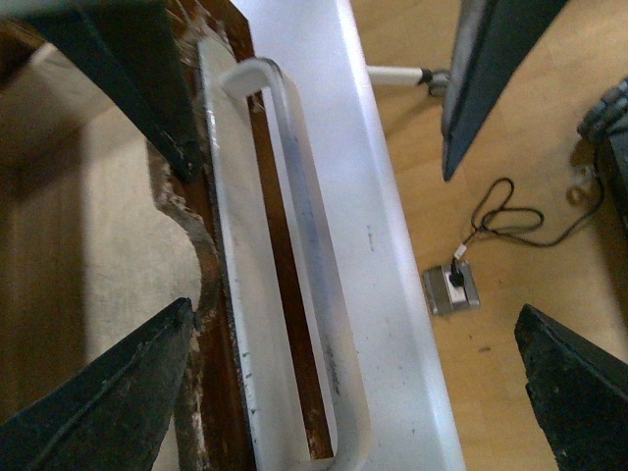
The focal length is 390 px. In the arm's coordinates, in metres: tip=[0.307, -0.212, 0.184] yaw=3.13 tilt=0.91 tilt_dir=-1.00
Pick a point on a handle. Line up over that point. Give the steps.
Handle: pixel (303, 225)
Where the gripper would land: (430, 316)
Gap right in the picture ≈ -0.031 m
Gap up in the picture ≈ 0.032 m
Picture right, in the arm's axes = (cos(yaw), sin(yaw)) = (cos(3.13), sin(3.13)) = (-1.000, 0.012)
Picture up, in the arm's axes = (-sin(yaw), cos(yaw)) = (-0.012, -1.000)
Move = gap right · picture right + gap up · picture up = -0.031 · (-1.000, 0.012) + 0.032 · (-0.012, -1.000) = (0.031, -0.032) m
Goal = tip + move = (0.307, -0.212) + (0.031, -0.032) = (0.338, -0.244) m
Distance to move = √(0.031² + (-0.032)²) = 0.045 m
Lined up to begin with (within 0.02 m)? 0.045 ≥ 0.02, so no
